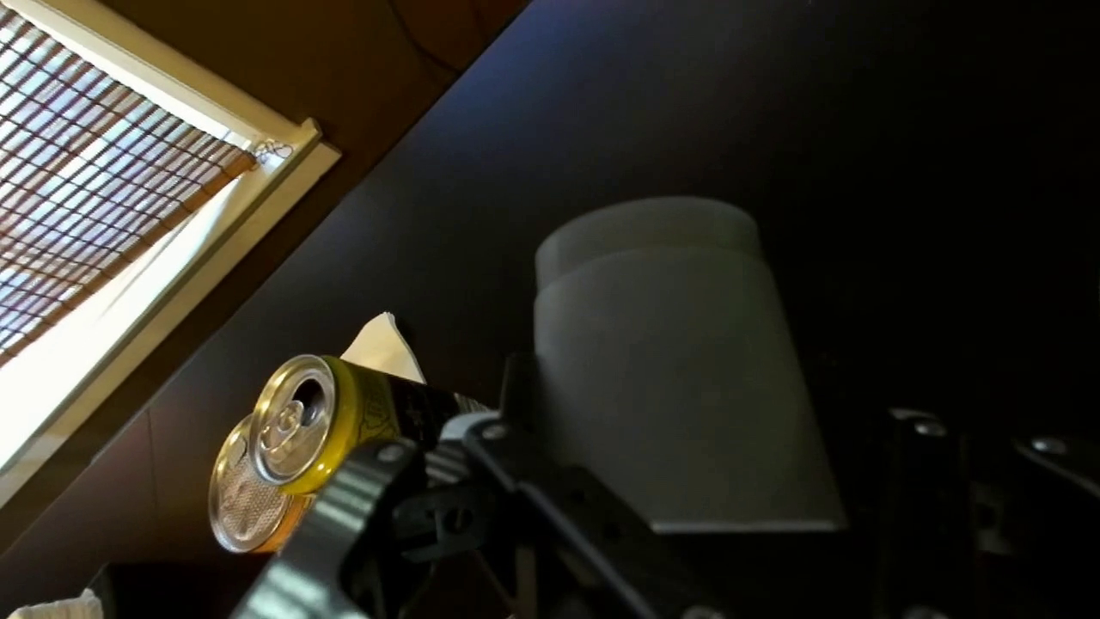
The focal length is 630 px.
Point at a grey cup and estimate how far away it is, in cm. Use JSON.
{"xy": [670, 361], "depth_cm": 13.3}
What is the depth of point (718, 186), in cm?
34.5
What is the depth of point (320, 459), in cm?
24.3
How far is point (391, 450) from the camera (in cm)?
11.2
